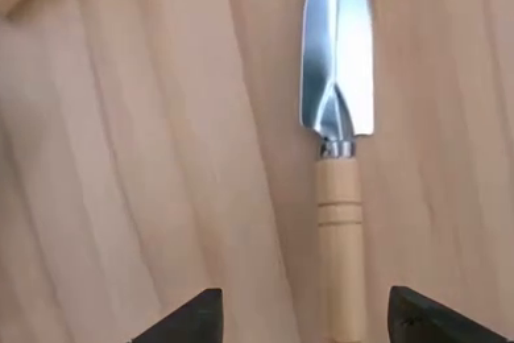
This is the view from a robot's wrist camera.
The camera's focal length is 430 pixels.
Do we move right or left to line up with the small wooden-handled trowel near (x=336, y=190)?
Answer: right
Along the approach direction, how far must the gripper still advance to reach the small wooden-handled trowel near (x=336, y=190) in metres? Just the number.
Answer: 0.052
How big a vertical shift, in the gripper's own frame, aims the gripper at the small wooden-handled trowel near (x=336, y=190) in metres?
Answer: up 0.016
